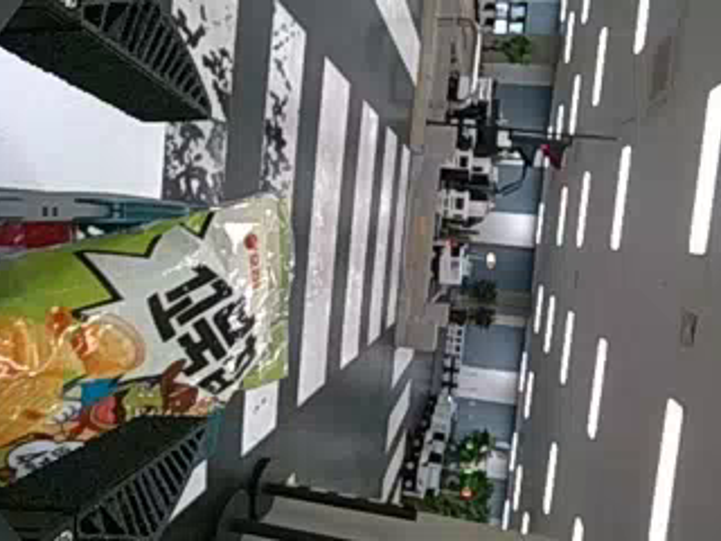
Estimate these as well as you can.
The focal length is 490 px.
Query: Find the distance between pixel (399, 64) and the camera. Round it.
Result: 506 cm.
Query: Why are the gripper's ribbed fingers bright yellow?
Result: They aren't yellow; the ribbed fingers are black.
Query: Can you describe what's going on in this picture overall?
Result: The photo is turned on its side and shows a black gripper with a shiny snack bag between its ribbed fingers. Behind it is a large indoor space with a dark floor crossed by pale stripes, with furniture and green plants further back. Rows of bright strip lights run across the grey ceiling.
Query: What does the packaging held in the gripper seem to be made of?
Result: It seems to be made of shiny, crinkly plastic film.
Query: Between pixel (307, 21) and the bag at (145, 305), what's closest to the camera?
Result: The bag at (145, 305).
